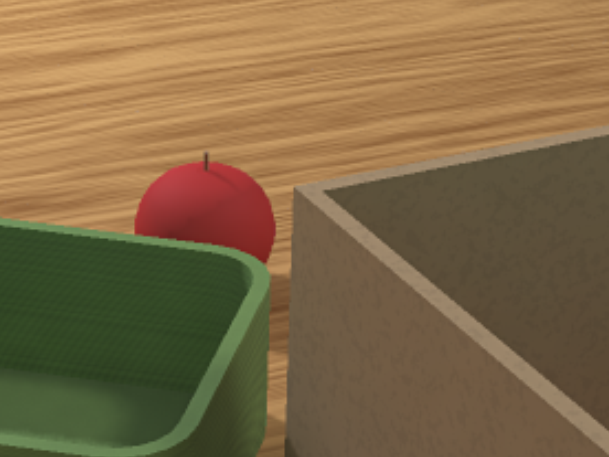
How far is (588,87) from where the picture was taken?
4.866 feet

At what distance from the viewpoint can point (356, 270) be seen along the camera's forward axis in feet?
2.971

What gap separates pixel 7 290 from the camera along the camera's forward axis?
1122 millimetres

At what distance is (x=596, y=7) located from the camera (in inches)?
63.38

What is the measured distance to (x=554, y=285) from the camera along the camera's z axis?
40.09 inches

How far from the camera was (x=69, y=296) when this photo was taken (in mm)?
1116
